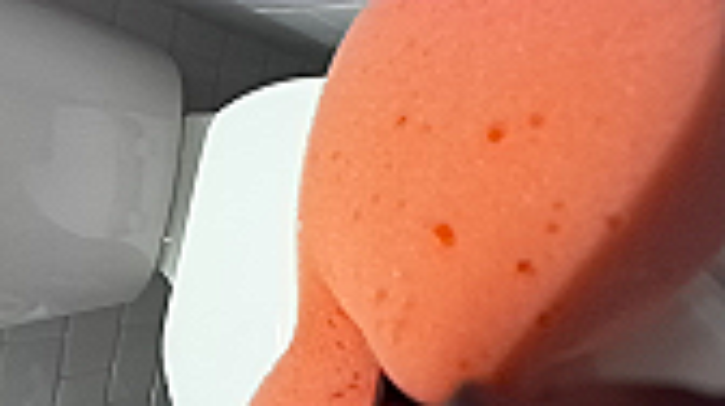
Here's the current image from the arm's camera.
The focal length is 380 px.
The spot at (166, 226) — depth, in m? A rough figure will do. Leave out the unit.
0.46
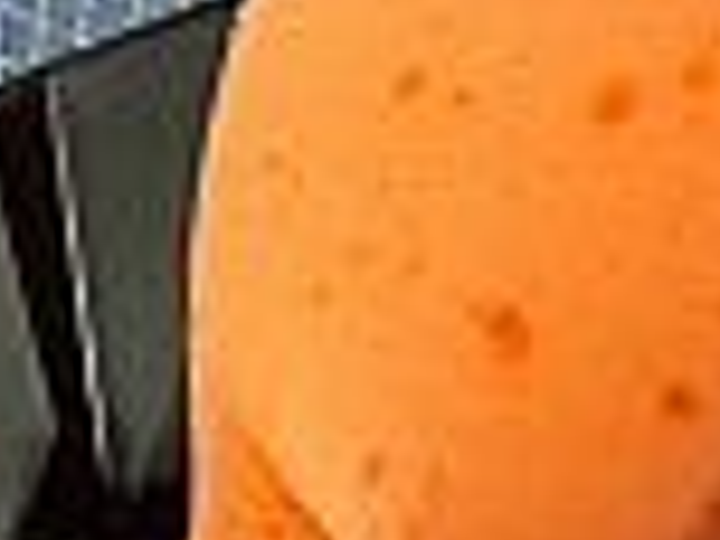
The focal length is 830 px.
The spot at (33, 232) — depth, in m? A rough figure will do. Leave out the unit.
0.46
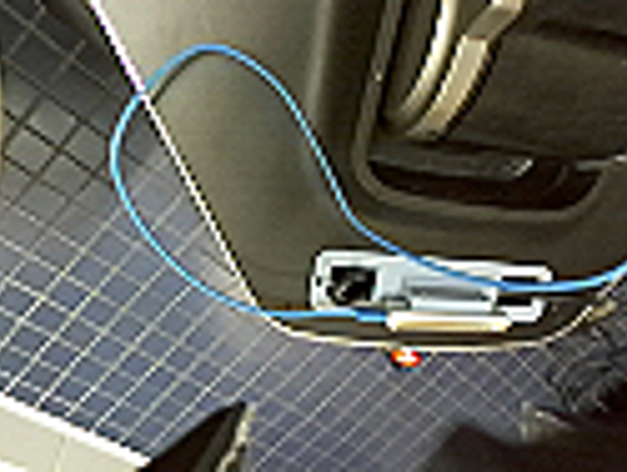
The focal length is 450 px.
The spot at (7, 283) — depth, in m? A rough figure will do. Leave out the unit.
0.63
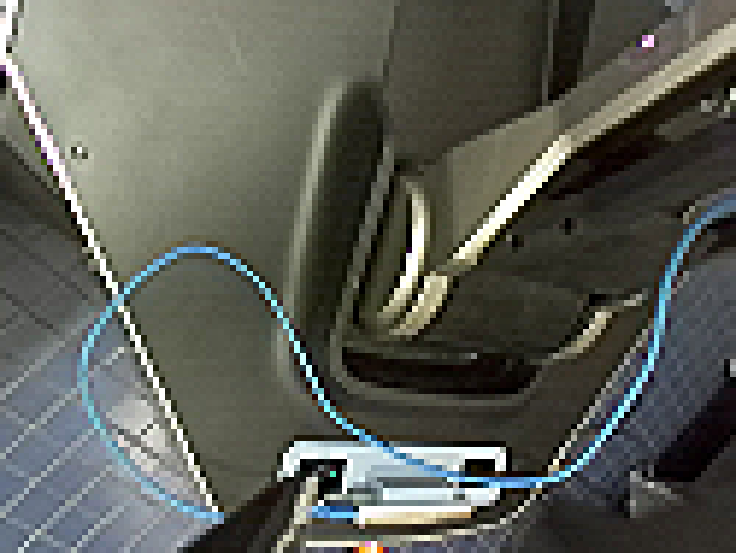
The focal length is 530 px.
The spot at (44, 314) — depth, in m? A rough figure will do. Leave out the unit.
0.59
